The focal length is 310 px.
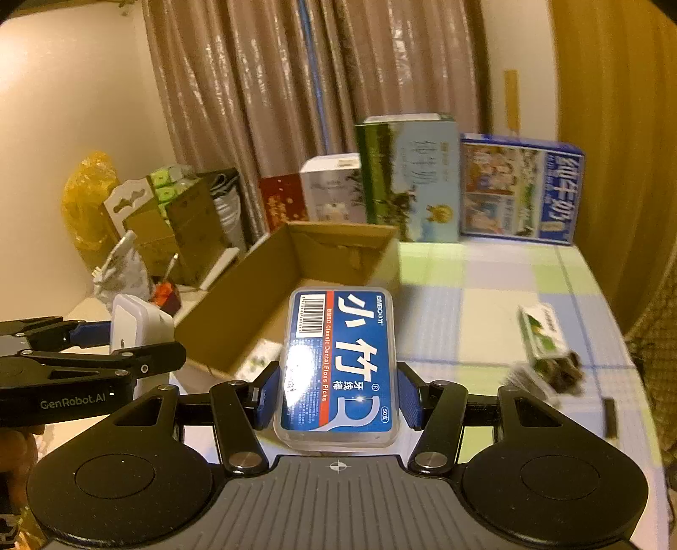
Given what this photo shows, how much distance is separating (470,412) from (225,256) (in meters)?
1.579

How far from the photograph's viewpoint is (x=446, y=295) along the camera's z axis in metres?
0.540

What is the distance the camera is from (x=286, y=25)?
1131mm

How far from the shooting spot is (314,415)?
116 mm

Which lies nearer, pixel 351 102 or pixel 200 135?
pixel 351 102

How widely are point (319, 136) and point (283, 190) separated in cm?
95.1

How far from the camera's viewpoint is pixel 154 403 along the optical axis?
0.254 feet

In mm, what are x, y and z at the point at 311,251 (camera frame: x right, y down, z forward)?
(-51, -77, 591)

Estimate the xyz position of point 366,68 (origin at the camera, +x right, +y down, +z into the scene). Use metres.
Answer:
(0.130, -1.052, 1.213)

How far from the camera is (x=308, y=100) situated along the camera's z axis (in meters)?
1.360

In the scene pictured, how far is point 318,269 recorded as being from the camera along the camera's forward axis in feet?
2.001

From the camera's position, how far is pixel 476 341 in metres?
0.445

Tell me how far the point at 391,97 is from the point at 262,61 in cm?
69.1

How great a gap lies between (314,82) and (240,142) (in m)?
0.520

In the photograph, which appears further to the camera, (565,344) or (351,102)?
(351,102)

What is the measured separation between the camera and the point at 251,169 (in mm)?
1636

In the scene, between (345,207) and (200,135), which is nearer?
(345,207)
